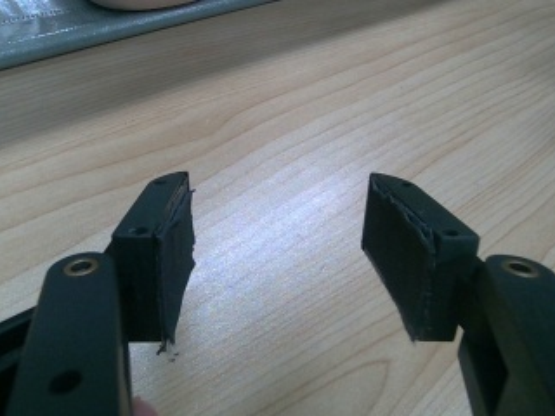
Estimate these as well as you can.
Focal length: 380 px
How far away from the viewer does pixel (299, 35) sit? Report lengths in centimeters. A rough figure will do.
About 23cm.
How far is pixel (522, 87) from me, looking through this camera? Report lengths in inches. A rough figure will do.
10in or so.
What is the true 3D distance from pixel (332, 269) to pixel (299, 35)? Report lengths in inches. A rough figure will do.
Approximately 6in.
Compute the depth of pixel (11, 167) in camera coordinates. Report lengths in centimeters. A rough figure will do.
Maybe 14cm.
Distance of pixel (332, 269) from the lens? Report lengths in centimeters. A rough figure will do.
The depth is 16cm.
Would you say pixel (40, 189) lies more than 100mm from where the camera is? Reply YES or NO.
YES
